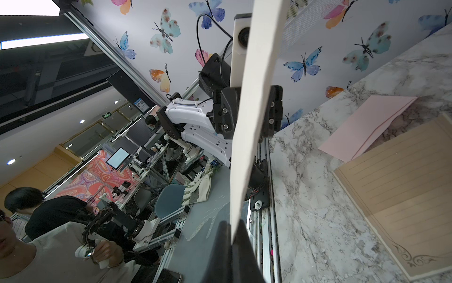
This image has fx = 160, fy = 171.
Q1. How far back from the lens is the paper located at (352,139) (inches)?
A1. 17.1 inches.

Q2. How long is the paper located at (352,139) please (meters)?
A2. 0.221 meters.

